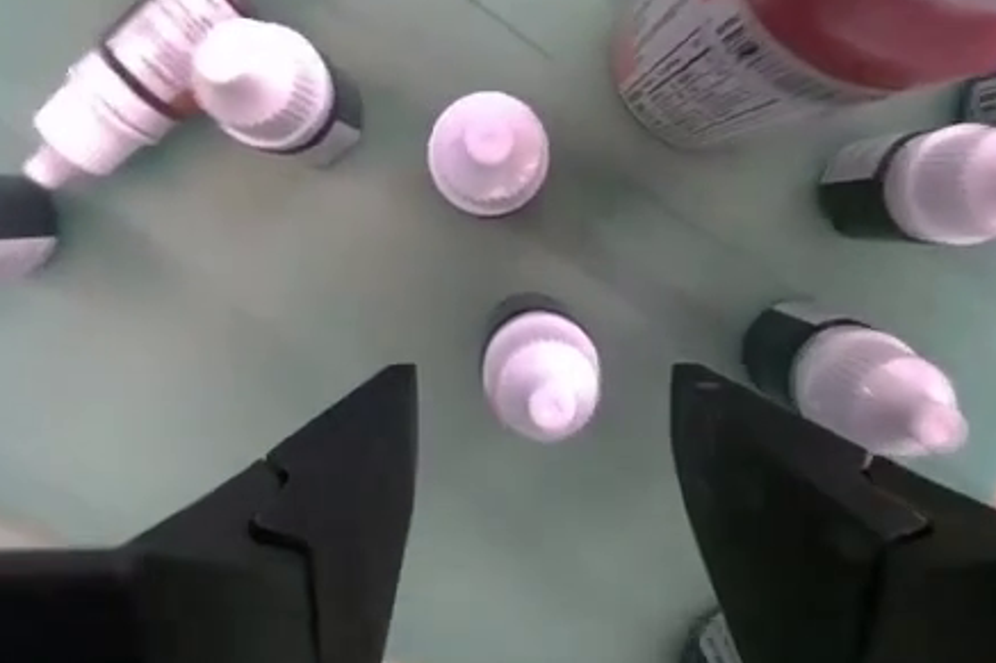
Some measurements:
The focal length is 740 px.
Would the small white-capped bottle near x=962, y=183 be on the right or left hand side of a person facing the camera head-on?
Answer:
left
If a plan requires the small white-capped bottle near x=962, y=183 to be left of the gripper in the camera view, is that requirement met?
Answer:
no
